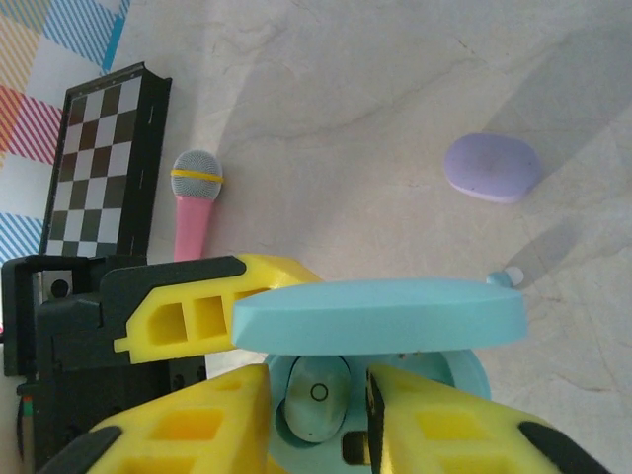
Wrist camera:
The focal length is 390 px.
1. Suppose a camera move to centre the lavender case at pixel [493, 169] is too large. Which side of centre will the lavender case at pixel [493, 169] end up on, left or right?
left
2. If the robot's rightward approach in the camera view was meant to end in line with the loose bud at pixel [506, 276], which error did it make, overshot or stopped short?
stopped short
3. Horizontally in the camera view, the space between the loose bud at pixel [506, 276] and the pink toy microphone at pixel [195, 212] lies on which side of the loose bud at pixel [506, 276], left or right?
left
4. To grab the pink toy microphone at pixel [195, 212], should the gripper move toward the right or left side of the image?
left
